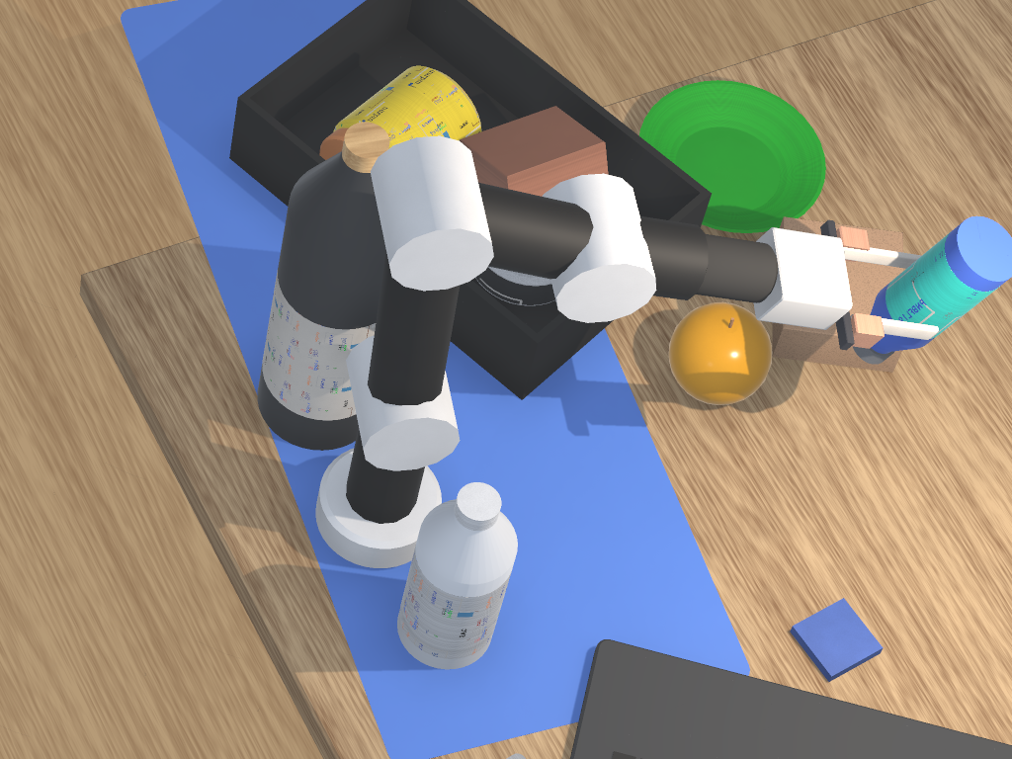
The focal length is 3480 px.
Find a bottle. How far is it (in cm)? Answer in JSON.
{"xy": [943, 284], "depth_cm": 232.4}
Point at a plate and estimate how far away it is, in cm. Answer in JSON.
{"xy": [740, 152], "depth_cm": 271.8}
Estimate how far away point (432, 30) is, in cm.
271.4
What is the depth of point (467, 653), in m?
2.414
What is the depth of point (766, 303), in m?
2.308
